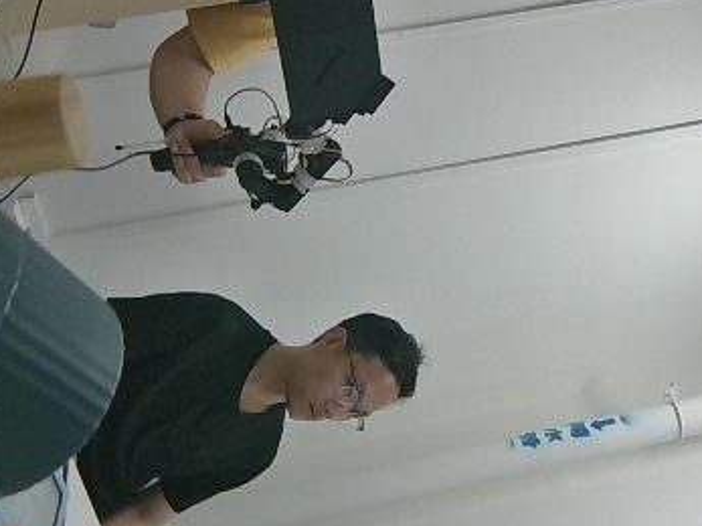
The depth at the point at (371, 379) is 6.1 feet.
In camera coordinates, the point at (320, 15) has a depth of 3.6 feet.
The distance between the lens and the point at (559, 156) is 9.0 feet.
Along the camera's viewing axis, the point at (628, 510) is 9.1 feet out.
For the point at (69, 415) versus the point at (280, 150), the deeper object is the point at (280, 150).
The point at (174, 152) and the point at (320, 15) sit about 1.3 feet from each other.
Along the camera's viewing axis, the point at (174, 152) is 4.6 feet out.
The distance of the point at (371, 379) from the point at (69, 415) is about 5.1 feet.
